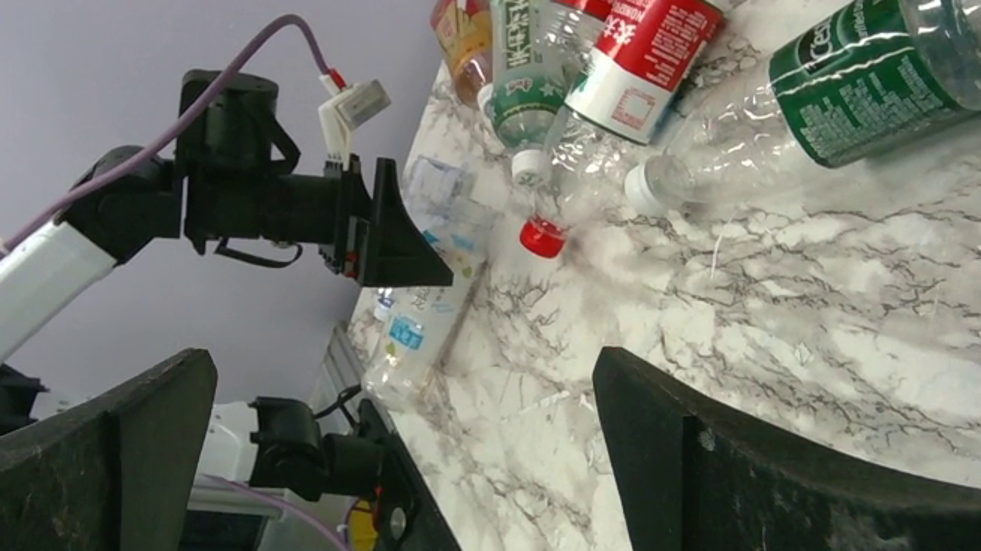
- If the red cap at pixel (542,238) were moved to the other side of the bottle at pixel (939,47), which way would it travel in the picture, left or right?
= right
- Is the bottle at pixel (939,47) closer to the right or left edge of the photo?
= right
